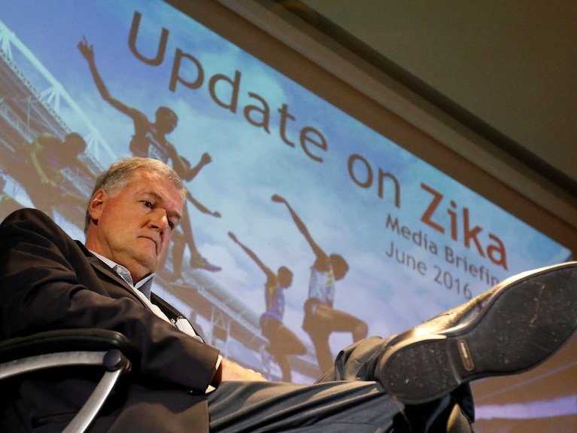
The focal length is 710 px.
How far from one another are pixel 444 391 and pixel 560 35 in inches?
147

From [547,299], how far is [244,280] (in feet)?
6.04

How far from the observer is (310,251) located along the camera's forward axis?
331 cm

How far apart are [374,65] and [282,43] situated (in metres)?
0.72

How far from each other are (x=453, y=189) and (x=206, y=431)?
3485 millimetres

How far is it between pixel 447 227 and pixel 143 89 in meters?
2.06

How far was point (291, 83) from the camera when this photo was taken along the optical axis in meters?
3.73

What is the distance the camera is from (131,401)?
1194 mm

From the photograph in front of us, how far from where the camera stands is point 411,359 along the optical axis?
41.9 inches

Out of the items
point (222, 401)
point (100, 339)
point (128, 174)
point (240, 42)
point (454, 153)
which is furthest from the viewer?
point (454, 153)

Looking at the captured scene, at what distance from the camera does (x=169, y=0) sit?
329 cm

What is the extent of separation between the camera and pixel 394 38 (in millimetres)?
4168

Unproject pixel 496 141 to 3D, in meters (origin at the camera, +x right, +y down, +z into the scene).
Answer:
(1.42, -0.52, 4.90)

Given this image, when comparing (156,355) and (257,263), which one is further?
(257,263)

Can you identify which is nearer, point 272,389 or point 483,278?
point 272,389

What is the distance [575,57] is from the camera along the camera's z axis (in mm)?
4392

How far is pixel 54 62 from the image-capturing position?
2.59 m

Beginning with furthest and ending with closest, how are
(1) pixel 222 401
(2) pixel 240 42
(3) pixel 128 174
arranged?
(2) pixel 240 42, (3) pixel 128 174, (1) pixel 222 401

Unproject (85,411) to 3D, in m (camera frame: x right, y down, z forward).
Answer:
(-0.29, 0.28, 1.01)

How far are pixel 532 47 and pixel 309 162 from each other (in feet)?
5.71

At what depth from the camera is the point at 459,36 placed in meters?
4.19

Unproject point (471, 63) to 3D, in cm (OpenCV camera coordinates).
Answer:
(112, -93, 436)

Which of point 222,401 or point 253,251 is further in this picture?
point 253,251
